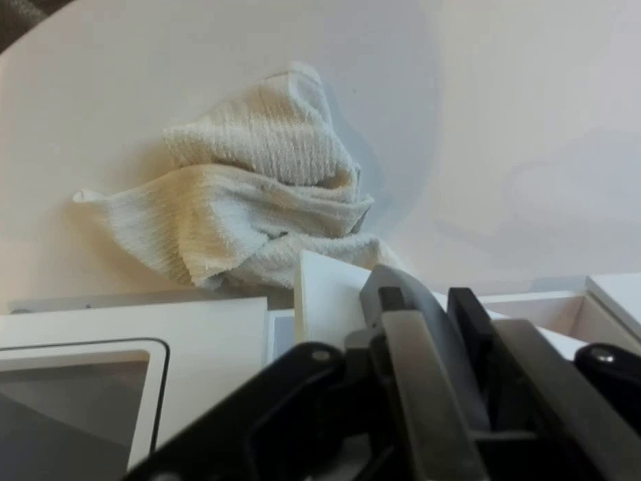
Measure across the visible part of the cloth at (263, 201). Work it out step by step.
True size ~ 17.5 cm
Edges: (137, 258), (353, 161)
Size in pixels = sqrt((353 - 137)**2 + (258 - 161)**2) = 237 px
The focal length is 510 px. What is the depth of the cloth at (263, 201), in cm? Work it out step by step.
Depth = focal length * true size / size in pixels = 510 * 17.5 / 237 = 37.7 cm
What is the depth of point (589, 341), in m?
0.38
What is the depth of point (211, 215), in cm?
34.0
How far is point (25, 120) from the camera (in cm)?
36.0
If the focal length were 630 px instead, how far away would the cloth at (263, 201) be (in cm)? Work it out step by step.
Depth = focal length * true size / size in pixels = 630 * 17.5 / 237 = 46.5 cm
